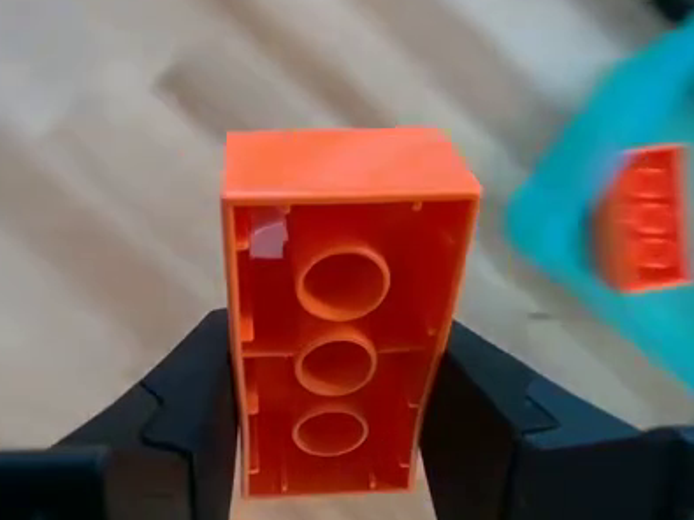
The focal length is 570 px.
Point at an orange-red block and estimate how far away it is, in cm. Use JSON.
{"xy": [350, 201], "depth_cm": 7.0}
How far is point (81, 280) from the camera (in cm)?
26.0
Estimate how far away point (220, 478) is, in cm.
8.3
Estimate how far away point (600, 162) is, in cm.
21.5
